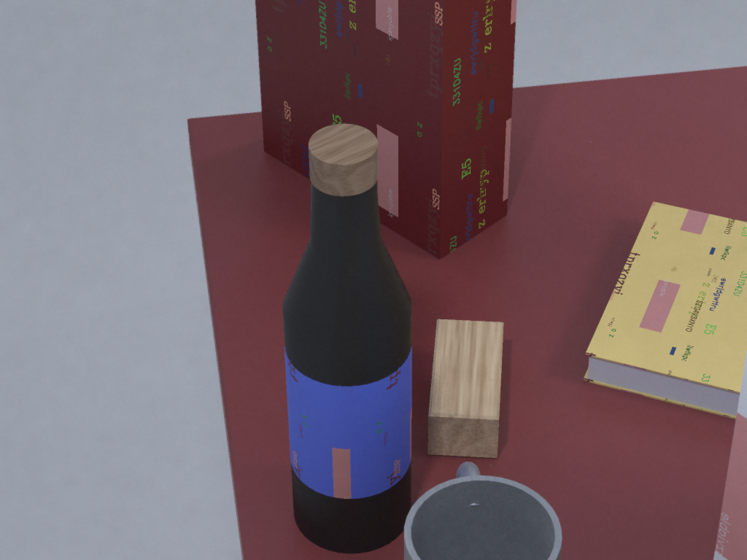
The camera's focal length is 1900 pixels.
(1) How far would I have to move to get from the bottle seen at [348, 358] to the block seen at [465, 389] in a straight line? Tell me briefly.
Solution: Approximately 0.146 meters.
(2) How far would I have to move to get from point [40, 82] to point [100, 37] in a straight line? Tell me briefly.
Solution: Approximately 0.132 meters.
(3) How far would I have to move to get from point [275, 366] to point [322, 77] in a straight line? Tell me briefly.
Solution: Approximately 0.181 meters.
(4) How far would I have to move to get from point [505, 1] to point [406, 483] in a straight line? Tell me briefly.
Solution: Approximately 0.280 meters.
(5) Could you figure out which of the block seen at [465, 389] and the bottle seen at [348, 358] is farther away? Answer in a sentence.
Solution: The block lies farther out.
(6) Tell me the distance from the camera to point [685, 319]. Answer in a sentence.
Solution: The camera is 1.051 meters from point [685, 319].
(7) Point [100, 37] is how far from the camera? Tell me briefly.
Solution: Approximately 2.737 meters.
